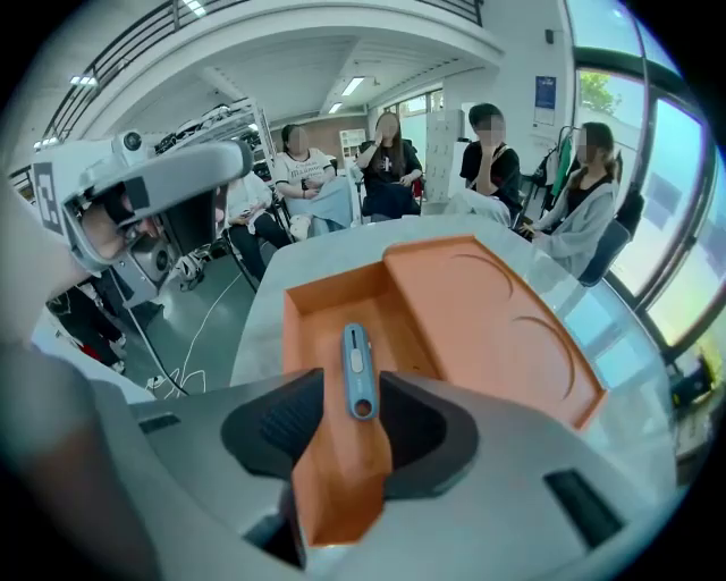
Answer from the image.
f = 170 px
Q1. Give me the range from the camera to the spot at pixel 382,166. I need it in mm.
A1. 1015 mm.

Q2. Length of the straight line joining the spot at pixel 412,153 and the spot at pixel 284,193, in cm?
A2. They're about 91.0 cm apart.

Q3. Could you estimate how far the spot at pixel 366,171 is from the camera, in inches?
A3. I'd say 42.5 in.

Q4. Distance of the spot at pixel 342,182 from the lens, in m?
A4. Around 0.895 m.

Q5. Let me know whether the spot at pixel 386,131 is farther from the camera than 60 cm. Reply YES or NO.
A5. YES

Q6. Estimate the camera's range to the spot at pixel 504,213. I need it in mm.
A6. Close to 711 mm.

